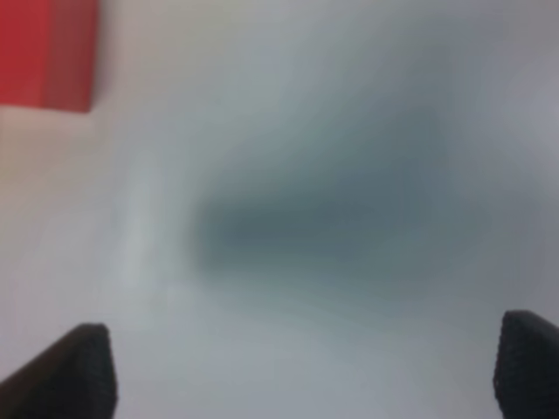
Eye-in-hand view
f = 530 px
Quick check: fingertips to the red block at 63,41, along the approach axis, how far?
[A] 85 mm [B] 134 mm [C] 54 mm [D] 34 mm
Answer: [A]
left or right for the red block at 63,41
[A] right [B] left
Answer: [B]
